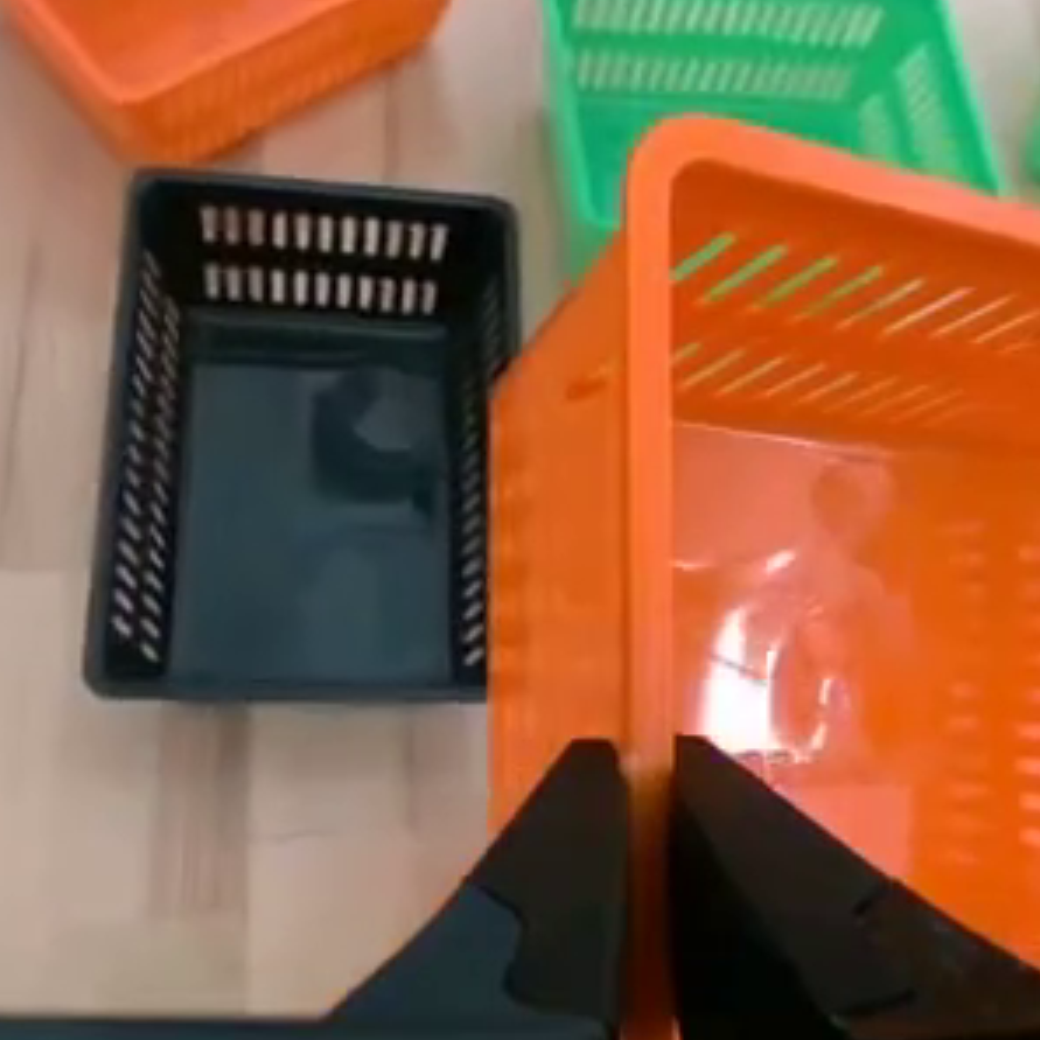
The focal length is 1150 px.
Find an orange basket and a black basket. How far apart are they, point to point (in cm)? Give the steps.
Orange basket: at (260, 43), depth ~ 34.4 cm
Black basket: at (316, 306), depth ~ 36.4 cm
Gap across the image ~ 7.6 cm
Depth gap = 36.4 - 34.4 = 2.0 cm
Distance = sqrt(gap across the image**2 + depth gap**2) = sqrt(7.6**2 + 2.0**2) = 7.9 cm
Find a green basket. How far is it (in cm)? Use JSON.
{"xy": [789, 50], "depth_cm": 41.6}
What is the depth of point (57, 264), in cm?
36.0
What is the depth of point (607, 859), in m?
0.078
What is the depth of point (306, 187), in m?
0.325
